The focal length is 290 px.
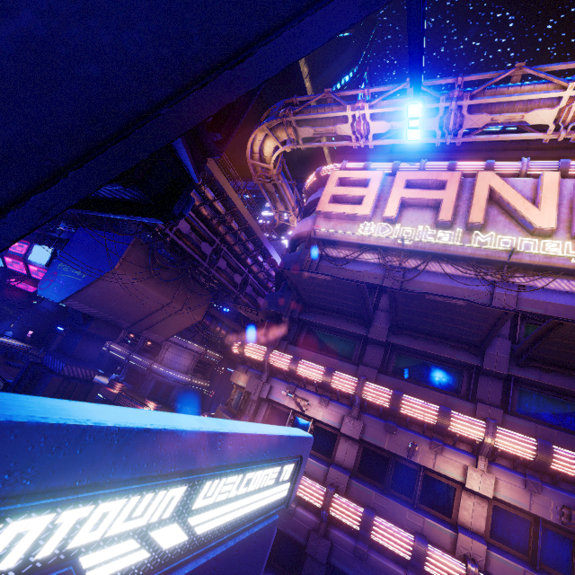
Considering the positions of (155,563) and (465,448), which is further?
(465,448)

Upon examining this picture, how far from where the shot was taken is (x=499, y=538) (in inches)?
419

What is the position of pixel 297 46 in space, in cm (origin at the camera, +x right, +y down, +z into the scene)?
(6, -129, 153)

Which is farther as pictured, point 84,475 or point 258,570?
point 258,570

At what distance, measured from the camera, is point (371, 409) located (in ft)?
44.2

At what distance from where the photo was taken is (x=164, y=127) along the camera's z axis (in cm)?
160

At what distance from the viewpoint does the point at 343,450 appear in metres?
13.3

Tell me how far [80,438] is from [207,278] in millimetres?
24229

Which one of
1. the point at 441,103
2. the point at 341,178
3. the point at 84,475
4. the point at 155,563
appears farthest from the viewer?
the point at 341,178

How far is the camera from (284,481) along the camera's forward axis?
347 centimetres

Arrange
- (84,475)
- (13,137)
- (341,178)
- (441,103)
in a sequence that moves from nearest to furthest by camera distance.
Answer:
(84,475) < (13,137) < (441,103) < (341,178)

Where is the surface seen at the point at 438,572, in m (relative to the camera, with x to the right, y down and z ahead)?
(5.13, 9.66, 9.73)

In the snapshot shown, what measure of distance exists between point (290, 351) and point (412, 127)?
12778 millimetres

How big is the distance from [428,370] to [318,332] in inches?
231

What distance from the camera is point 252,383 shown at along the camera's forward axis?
1566 centimetres

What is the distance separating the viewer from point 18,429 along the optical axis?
97cm

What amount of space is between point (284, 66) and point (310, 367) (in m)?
13.8

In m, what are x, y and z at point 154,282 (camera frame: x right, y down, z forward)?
(-10.53, -0.39, 22.69)

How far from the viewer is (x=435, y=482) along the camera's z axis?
1196 cm

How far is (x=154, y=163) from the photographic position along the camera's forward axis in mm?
2451

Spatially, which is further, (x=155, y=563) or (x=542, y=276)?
(x=542, y=276)

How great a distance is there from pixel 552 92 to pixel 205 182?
730 inches

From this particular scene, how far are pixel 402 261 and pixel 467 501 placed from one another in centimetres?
1077
